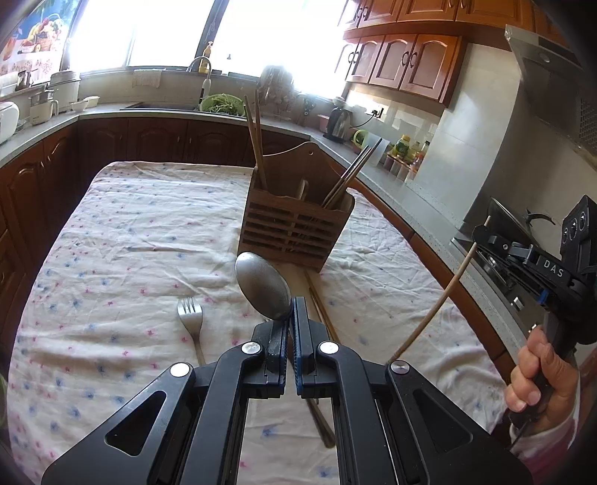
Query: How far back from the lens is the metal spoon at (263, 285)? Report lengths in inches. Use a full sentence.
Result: Looking through the camera, the metal spoon at (263, 285) is about 3.8 inches away.
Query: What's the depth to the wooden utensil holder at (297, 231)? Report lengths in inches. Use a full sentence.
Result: The wooden utensil holder at (297, 231) lies at roughly 13.1 inches from the camera.
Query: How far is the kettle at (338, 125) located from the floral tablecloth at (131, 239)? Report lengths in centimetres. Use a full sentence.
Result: The distance from the kettle at (338, 125) to the floral tablecloth at (131, 239) is 138.7 centimetres.
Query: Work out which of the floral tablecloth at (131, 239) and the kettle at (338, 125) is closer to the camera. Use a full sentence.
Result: Of the floral tablecloth at (131, 239) and the kettle at (338, 125), the one in front from the camera's view is the floral tablecloth.
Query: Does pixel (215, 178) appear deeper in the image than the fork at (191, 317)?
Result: Yes
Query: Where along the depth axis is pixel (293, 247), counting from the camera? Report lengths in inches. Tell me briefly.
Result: Pixel (293, 247) is at a depth of 13.8 inches.
